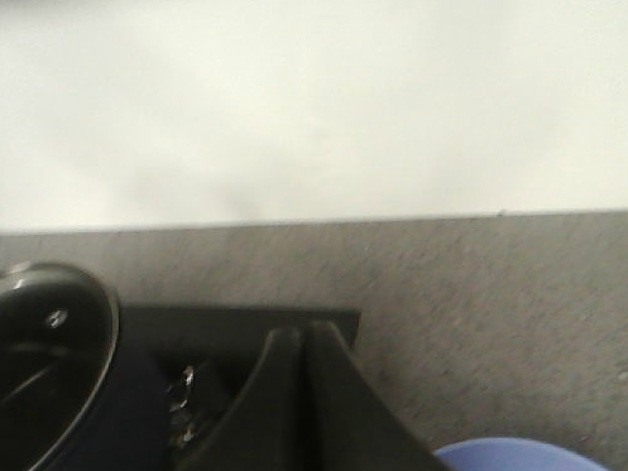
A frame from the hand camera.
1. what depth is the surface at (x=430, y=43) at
17.5 inches
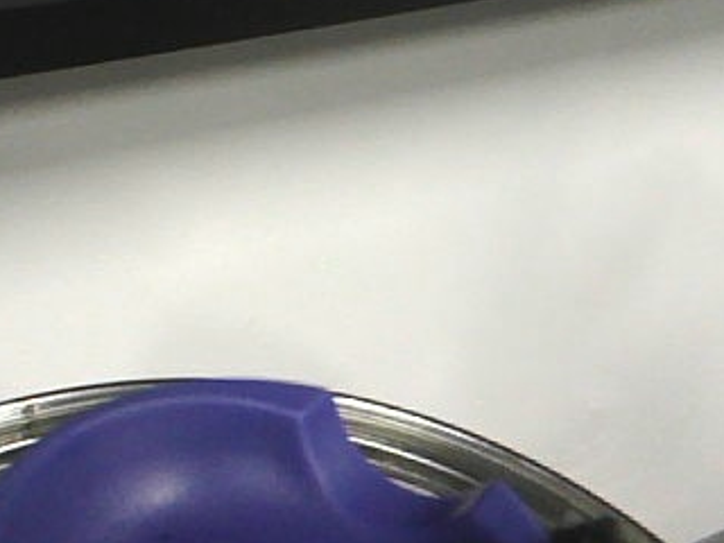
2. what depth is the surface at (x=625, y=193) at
17.8 inches
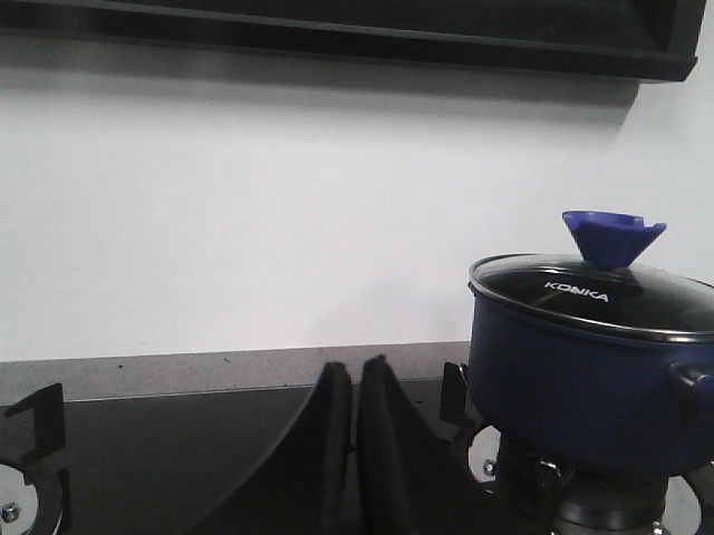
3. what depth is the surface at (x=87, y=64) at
19.3 inches
